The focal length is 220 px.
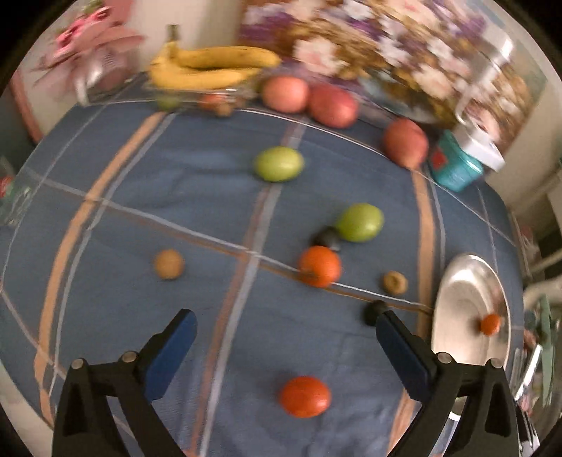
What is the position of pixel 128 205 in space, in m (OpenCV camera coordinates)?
(-0.179, -0.047, 0.200)

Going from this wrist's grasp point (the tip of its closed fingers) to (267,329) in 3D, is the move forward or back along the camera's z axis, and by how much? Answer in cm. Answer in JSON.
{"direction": "forward", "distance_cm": 5.1}

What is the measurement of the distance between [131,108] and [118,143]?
0.378 feet

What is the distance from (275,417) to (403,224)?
0.859 feet

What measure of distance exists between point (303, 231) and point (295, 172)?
0.221ft

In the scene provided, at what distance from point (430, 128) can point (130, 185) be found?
0.50 m

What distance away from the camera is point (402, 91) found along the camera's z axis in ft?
0.86

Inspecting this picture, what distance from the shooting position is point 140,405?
0.130 feet

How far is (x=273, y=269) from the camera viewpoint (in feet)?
0.67

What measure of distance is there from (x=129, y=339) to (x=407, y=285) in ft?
0.98

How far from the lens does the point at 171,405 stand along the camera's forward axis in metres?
0.14

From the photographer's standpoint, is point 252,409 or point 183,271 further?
point 183,271

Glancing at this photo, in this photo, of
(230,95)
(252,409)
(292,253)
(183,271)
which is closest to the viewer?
(252,409)

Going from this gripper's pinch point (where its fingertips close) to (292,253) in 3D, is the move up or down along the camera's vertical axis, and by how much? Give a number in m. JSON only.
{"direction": "up", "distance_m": 0.028}

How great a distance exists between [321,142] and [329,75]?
0.479ft

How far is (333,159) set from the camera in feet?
0.88

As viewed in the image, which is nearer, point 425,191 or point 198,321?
point 198,321

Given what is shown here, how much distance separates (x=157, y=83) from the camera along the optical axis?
0.715 ft

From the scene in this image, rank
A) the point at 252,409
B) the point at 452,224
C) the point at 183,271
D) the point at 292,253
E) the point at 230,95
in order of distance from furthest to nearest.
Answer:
1. the point at 452,224
2. the point at 230,95
3. the point at 292,253
4. the point at 183,271
5. the point at 252,409

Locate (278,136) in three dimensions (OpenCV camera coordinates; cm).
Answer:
(-0.7, -15.1, 27.1)

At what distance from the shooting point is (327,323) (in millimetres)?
192

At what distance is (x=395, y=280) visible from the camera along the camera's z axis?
0.20 meters

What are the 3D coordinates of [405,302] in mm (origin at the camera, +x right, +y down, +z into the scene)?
(137, 63, 212)

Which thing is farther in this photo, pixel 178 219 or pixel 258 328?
pixel 178 219

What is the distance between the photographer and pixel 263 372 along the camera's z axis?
0.17m

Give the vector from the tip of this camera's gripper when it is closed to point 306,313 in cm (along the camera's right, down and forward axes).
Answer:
(2.1, 2.7, 6.2)

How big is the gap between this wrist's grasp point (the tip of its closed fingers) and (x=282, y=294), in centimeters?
6.6
